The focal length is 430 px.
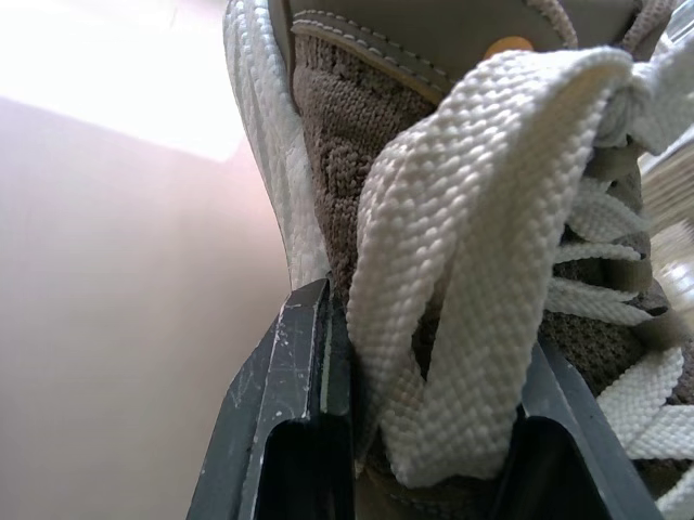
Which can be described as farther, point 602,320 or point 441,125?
point 602,320

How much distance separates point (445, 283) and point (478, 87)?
28 millimetres

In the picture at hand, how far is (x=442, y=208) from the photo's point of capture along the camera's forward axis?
0.059 metres

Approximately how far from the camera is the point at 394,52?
2.98 inches

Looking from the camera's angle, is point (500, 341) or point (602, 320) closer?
point (500, 341)

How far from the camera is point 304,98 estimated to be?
8.8cm

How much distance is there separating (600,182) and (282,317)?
0.194 feet

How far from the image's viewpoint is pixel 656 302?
3.36 inches

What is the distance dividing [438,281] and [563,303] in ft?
0.113

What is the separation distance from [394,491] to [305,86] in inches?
3.06

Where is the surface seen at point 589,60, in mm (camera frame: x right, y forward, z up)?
(32, 57, 26)

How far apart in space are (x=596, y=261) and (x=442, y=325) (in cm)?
4.3

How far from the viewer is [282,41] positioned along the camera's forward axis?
0.325 ft

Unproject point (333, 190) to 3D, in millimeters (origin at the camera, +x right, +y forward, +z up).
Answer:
(-4, 81, 13)

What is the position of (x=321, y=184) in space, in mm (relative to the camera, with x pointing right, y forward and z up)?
(-6, 83, 14)

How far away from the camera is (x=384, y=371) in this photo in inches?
2.50

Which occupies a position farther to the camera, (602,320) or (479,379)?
(602,320)

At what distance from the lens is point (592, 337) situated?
0.269ft

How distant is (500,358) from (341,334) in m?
0.025

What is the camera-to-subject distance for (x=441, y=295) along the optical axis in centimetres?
6.1

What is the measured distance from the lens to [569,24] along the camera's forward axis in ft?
0.257
